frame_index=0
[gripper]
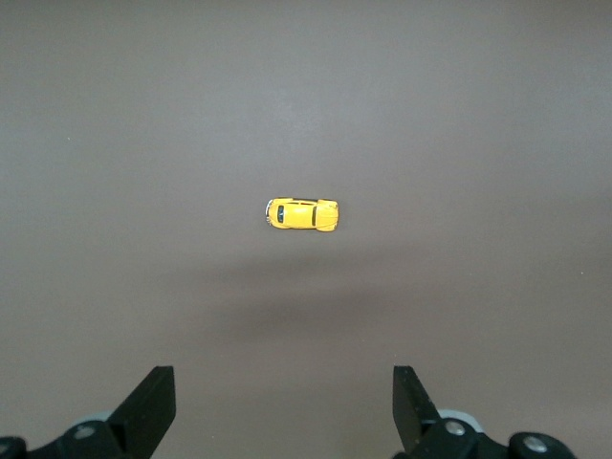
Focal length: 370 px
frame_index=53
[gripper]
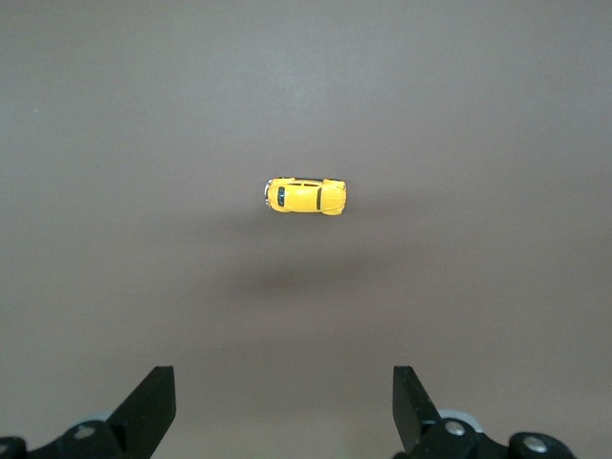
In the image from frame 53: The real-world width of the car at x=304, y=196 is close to 0.045 m.
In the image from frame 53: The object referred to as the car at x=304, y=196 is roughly 0.110 m long.
